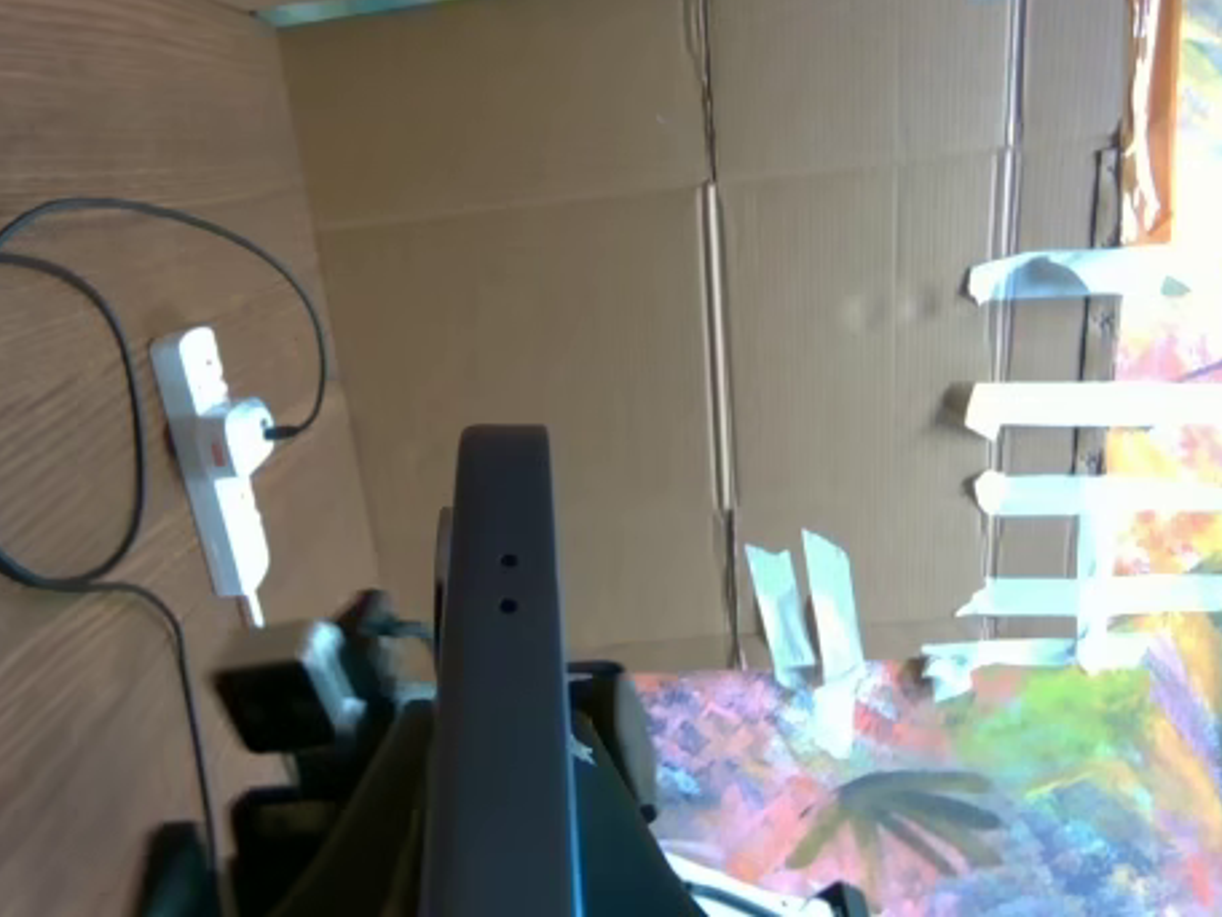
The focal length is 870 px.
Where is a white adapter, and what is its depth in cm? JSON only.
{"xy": [218, 424], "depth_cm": 61.8}
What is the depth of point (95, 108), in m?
0.568
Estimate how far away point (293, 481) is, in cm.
85.1
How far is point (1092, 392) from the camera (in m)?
0.968
